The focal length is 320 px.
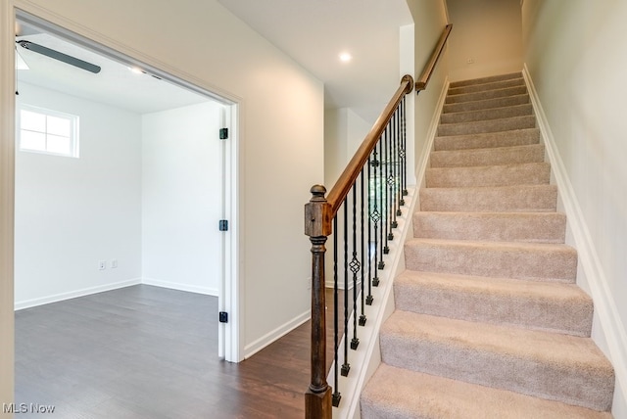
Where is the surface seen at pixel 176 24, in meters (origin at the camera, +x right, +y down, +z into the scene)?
(-0.85, -1.14, 2.00)

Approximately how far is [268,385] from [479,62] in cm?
577

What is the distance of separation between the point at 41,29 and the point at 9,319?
50.0 inches

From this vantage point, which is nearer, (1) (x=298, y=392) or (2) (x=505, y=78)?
(1) (x=298, y=392)

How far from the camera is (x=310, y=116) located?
350cm

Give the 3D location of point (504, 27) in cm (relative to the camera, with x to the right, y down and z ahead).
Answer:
(308, -294, 521)

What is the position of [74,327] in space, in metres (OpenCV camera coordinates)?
(-2.37, 1.17, 3.21)

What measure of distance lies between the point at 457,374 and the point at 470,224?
3.40ft

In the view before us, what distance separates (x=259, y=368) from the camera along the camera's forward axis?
7.80 ft

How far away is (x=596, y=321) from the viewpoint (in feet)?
4.66

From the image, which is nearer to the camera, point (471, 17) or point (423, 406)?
point (423, 406)

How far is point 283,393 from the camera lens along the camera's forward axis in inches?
80.5

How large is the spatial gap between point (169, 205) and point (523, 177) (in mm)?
4560

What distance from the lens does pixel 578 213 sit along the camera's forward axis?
182cm

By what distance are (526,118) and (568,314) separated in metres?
2.27

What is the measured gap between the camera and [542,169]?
238 cm

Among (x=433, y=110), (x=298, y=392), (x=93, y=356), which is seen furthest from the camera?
(x=433, y=110)

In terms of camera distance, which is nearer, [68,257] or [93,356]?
[93,356]

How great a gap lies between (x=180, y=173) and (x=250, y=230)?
109 inches

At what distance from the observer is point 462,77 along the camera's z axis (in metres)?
5.55

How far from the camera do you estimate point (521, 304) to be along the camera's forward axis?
157cm

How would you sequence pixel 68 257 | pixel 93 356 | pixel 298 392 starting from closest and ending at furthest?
pixel 298 392 < pixel 93 356 < pixel 68 257

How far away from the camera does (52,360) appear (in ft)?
8.17
